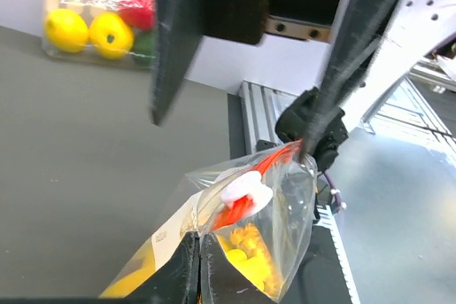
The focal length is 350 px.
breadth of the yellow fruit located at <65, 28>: 7.1 centimetres
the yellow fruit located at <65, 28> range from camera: 58.0 centimetres
